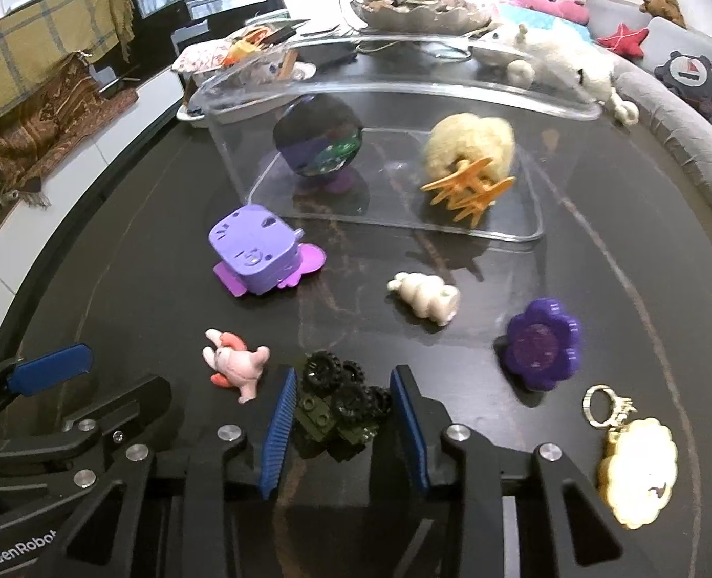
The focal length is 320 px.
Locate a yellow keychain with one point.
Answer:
[632, 461]

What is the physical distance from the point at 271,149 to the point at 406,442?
0.533 feet

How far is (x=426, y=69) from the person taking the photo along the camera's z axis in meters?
0.216

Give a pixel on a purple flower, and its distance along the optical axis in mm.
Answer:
(543, 343), 114 mm

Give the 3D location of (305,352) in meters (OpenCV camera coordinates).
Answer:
(-0.025, 0.031, 0.151)

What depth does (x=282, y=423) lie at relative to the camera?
0.093 m

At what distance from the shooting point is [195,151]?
30.3 centimetres

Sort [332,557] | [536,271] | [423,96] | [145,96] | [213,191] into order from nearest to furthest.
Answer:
[332,557]
[423,96]
[536,271]
[213,191]
[145,96]

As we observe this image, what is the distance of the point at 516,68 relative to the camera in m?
0.186

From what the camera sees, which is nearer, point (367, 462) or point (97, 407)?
point (97, 407)

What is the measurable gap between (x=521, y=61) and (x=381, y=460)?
29.1 centimetres

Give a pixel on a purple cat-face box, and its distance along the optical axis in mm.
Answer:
[254, 255], 156 mm

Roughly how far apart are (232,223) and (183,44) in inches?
84.74

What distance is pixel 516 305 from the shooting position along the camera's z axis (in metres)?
0.155

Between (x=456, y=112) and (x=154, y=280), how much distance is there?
21.5cm

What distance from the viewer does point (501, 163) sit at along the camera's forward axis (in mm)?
153

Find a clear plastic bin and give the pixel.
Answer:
(514, 98)

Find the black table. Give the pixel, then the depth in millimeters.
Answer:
(121, 273), 201 millimeters

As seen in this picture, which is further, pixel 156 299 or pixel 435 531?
pixel 156 299

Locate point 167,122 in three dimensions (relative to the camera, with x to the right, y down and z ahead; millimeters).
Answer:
(-958, -859, 1231)

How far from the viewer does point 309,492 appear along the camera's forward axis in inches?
4.42

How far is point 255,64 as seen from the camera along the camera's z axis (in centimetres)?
19.5

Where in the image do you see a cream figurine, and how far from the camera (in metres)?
[426,298], 0.144 metres
